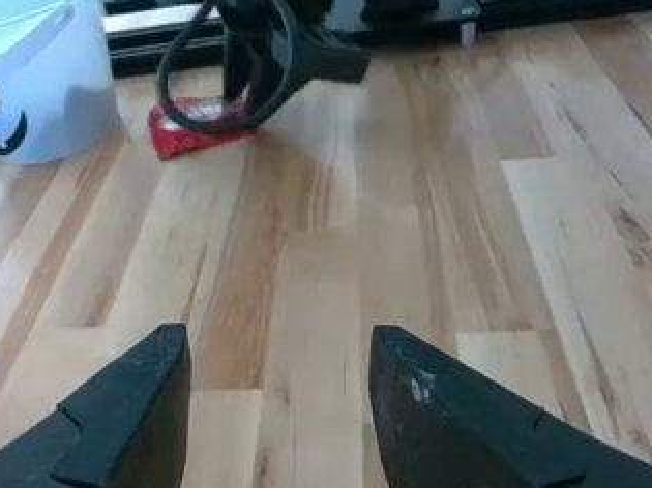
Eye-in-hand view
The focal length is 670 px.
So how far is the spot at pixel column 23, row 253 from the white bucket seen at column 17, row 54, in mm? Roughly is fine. 137 mm
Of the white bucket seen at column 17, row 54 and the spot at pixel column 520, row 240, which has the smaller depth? the spot at pixel column 520, row 240
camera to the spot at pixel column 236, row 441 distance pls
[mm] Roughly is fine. 284 mm
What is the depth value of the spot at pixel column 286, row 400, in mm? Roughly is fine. 300 mm
